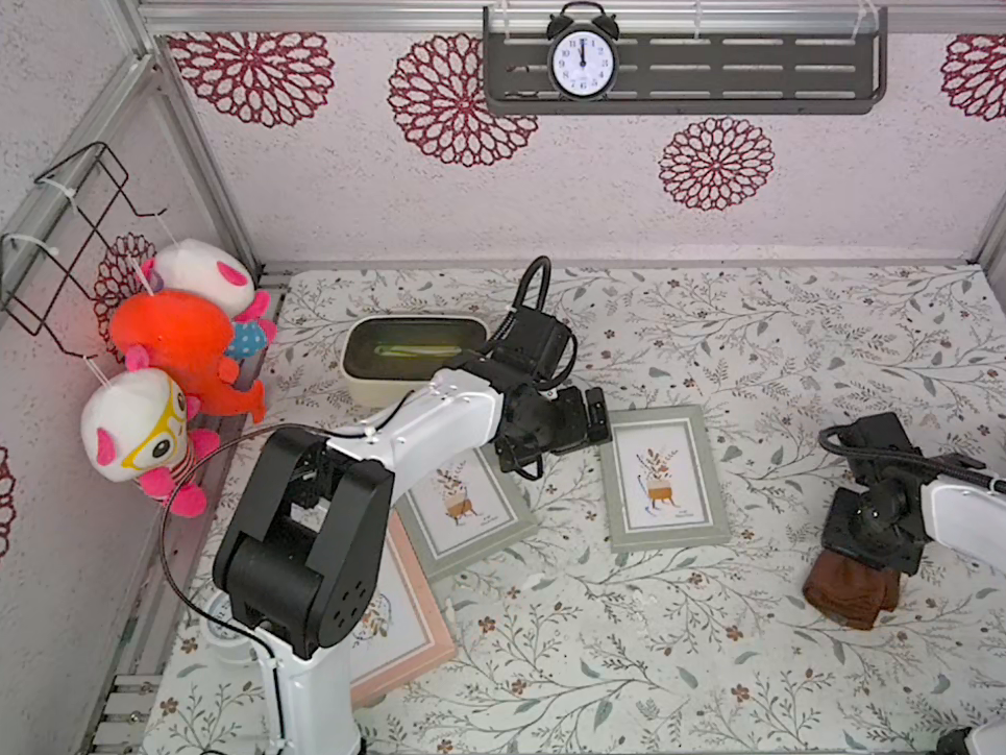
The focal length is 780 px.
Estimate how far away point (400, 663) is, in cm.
83.9
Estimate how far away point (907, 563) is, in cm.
82.7
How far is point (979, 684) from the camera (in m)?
0.839
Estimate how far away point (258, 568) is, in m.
0.511
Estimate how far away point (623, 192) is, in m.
1.192
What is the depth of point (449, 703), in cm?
82.8
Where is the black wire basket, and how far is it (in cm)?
(48, 271), 76.5 cm
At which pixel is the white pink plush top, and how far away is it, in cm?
(209, 269), 96.1 cm
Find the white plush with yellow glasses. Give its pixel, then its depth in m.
(137, 420), 0.818 m
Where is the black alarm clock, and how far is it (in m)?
(583, 38), 0.906 m
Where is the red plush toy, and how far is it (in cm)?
(171, 332), 89.7 cm
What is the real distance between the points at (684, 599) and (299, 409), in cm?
57.4
